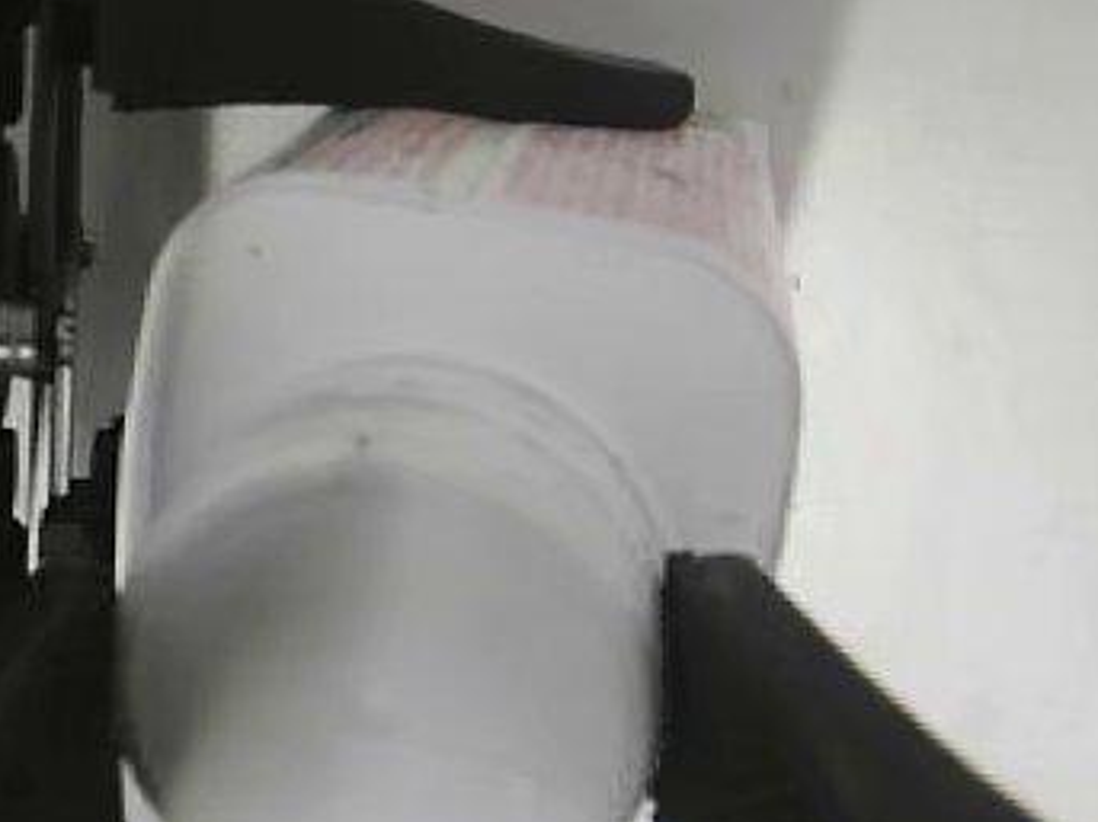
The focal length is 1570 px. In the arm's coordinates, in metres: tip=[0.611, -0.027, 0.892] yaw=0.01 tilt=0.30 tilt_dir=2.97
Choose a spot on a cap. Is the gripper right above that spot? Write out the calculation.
Cap: pixel (388, 711)
Where the gripper would land: (396, 675)
Offset right in the picture: about 0.004 m
Offset up in the picture: about 0.006 m (measured parallel to the ground, though from here the point appears below the landing spot)
Picture right, in the arm's axes = (cos(yaw), sin(yaw)) = (cos(0.01), sin(0.01)) = (1.000, 0.010)
Picture up, in the arm's axes = (-sin(yaw), cos(yaw)) = (-0.010, 1.000)
Move = offset right * picture right + offset up * picture up = 0.004 * (1.000, 0.010) + 0.006 * (-0.010, 1.000) = (0.004, 0.006) m
Target = tip + move = (0.611, -0.027) + (0.004, 0.006) = (0.615, -0.021) m
Length of the move = sqrt(0.004^2 + 0.006^2) = 0.007 m
Lined up (within 0.02 m)? 0.007 < 0.02, so yes
